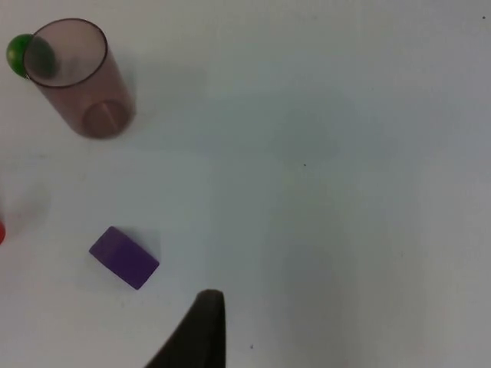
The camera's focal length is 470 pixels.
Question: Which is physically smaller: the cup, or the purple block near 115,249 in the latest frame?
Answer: the purple block

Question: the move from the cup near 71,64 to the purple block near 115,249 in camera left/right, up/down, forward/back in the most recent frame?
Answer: right by 52 mm, down by 161 mm and back by 46 mm

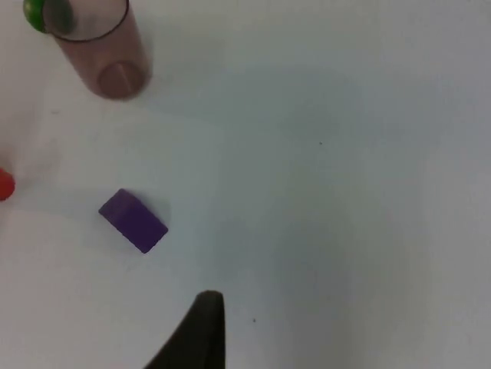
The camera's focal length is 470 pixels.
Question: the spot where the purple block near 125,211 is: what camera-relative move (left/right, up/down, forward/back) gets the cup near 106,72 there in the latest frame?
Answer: right by 21 mm, down by 116 mm and back by 22 mm

